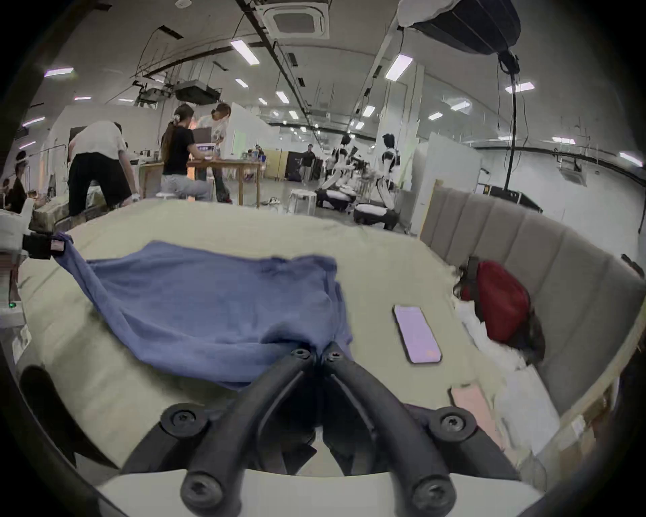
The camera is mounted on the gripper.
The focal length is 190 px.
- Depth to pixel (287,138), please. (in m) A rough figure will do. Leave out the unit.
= 6.81
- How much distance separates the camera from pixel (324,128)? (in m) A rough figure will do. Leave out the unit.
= 6.61
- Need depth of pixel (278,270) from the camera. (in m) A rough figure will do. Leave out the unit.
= 0.46
